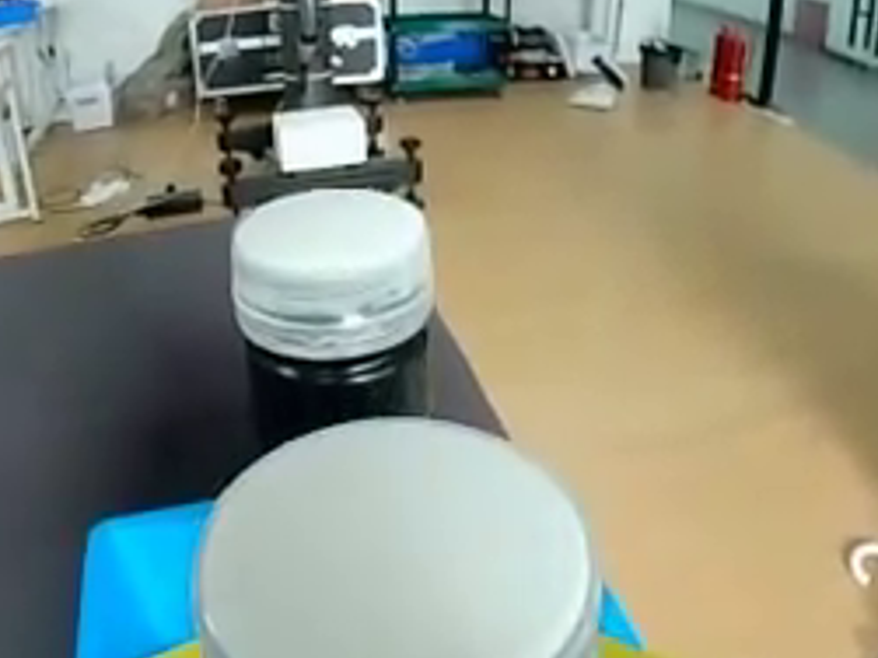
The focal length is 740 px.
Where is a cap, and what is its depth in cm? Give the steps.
Location: (327, 264)
Endpoints: (232, 276), (432, 276)
Apparent span = 432 - 232 = 200 px
Physical span ~ 3.8 cm
Depth = focal length * physical span / apparent span = 740 * 3.8 / 200 = 14.1 cm
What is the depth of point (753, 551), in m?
1.296
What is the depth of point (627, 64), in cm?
416.3
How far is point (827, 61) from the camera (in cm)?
318.6
